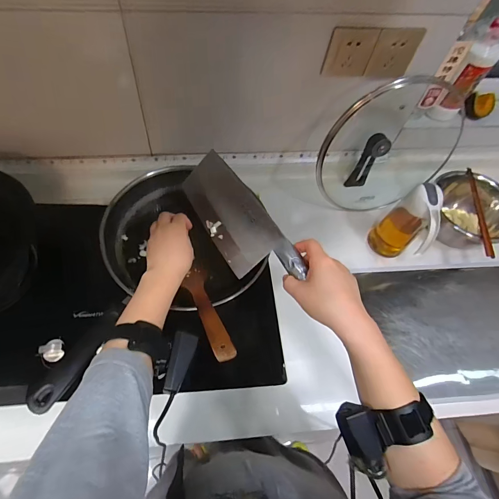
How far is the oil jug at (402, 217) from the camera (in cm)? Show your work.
Edge pixels: (373, 251), (441, 190)
Physical size ≈ 19.3 cm
Size in pixels = √((441 − 373)² + (251 − 190)²) = 91 px
Focal length ≈ 320 px
Depth = focal length × physical size / size in pixels = 320 × 19.3 / 91 = 67.9 cm
